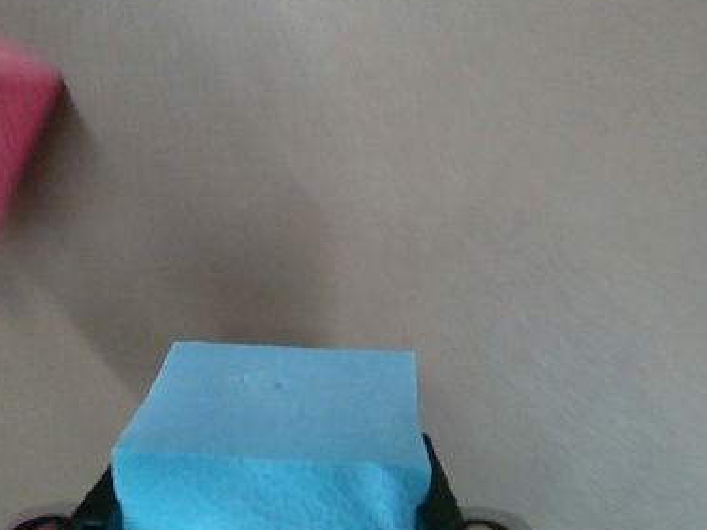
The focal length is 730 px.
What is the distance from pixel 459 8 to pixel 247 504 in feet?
0.504

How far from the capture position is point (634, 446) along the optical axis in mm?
249

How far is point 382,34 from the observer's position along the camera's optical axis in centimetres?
21.6

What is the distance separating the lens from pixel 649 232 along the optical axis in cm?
23.2

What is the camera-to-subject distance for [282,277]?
23.2 cm

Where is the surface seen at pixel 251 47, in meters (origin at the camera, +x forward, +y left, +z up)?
(0.216, 0.031, 0.066)

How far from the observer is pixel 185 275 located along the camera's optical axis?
23.1cm

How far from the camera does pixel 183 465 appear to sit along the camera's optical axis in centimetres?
13.3

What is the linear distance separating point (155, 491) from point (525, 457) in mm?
150

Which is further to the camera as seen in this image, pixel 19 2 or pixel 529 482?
pixel 529 482

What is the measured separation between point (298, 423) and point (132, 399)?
0.116 meters

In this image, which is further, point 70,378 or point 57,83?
point 70,378

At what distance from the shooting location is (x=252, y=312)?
23.4cm

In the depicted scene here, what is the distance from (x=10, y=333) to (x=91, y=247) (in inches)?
1.59

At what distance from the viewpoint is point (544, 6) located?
215 mm

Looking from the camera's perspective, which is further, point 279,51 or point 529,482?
point 529,482

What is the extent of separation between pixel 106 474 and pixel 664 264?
179mm

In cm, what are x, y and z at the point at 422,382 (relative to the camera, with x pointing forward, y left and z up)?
(24.2, -2.2, -3.8)

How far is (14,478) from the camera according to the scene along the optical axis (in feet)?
0.805

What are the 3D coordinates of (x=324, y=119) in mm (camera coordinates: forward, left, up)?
(221, 9, 45)

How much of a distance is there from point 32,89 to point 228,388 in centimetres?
11.0
